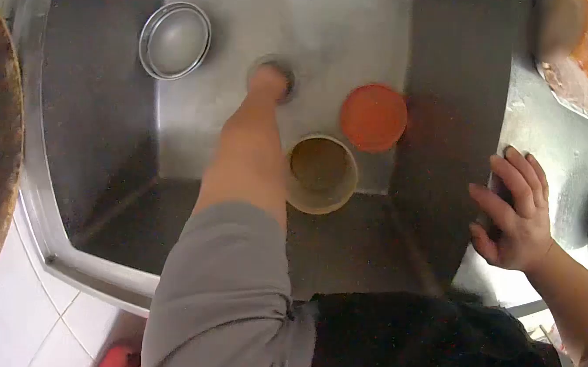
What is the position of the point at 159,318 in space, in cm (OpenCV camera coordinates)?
(-9.6, 9.2, 15.4)

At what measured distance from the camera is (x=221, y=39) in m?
0.522

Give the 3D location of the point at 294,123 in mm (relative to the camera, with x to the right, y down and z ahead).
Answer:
(0, -129, 569)

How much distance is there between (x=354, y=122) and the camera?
21.15 inches

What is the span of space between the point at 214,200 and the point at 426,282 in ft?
1.018

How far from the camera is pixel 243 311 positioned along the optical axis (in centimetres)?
16.1

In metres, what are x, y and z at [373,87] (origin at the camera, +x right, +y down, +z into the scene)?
(0.158, -0.197, 0.509)

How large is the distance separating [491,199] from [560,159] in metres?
0.143

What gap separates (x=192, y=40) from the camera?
470 mm

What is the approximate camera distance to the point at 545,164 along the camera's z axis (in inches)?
8.85

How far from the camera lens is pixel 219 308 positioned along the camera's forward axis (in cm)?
15.8

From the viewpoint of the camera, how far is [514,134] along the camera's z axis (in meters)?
0.218

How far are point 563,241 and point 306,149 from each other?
505mm

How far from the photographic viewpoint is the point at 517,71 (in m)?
0.193

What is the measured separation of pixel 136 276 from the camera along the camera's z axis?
311 mm
